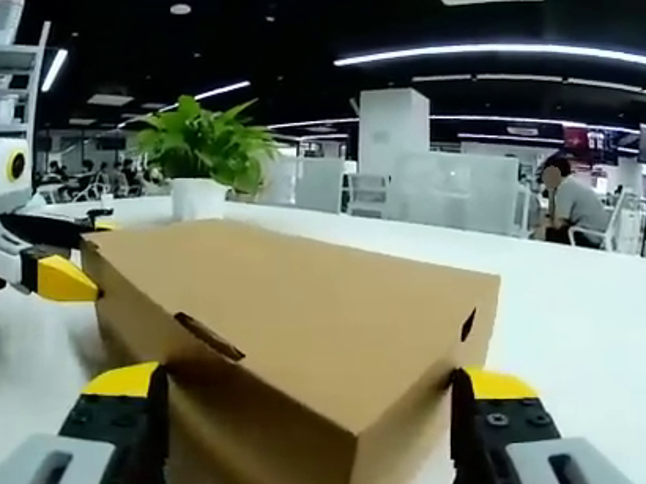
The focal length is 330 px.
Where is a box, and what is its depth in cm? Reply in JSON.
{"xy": [311, 353], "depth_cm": 9.5}
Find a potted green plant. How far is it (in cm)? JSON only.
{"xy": [210, 152], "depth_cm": 75.4}
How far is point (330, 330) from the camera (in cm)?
10.9
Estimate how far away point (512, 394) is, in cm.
7.6
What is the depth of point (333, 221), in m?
0.99
